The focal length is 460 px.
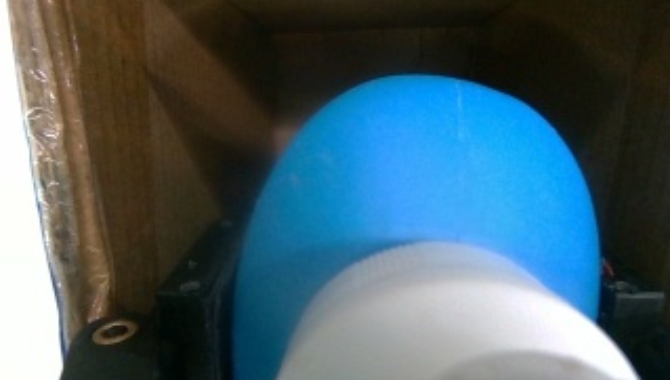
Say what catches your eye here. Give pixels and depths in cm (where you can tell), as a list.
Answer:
- blue bottle [421,190]: 7.2 cm
- white cap [452,370]: 4.6 cm
- open cardboard box [156,150]

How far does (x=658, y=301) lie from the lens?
73 mm

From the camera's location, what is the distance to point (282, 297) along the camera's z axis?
0.074 meters

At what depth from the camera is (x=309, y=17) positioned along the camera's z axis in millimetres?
179

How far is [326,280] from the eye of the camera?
0.237 feet

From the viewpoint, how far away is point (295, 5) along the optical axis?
15.4 cm

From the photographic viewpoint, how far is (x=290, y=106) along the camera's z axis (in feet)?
0.719

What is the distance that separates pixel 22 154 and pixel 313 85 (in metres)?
0.165

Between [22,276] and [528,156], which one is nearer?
[528,156]

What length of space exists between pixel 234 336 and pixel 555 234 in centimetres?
5.8

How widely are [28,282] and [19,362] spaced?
0.054 metres

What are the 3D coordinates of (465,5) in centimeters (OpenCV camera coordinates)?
(4.6, -6.6, 16.5)

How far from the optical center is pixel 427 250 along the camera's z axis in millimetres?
67

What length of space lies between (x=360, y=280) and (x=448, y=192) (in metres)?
0.021

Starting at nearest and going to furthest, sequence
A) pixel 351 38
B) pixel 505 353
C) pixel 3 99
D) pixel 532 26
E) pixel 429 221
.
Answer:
pixel 505 353 < pixel 429 221 < pixel 532 26 < pixel 351 38 < pixel 3 99

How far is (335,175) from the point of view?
0.074 m

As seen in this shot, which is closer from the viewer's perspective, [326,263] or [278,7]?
[326,263]

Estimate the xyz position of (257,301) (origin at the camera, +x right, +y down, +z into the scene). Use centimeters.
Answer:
(-1.3, 1.9, 7.6)
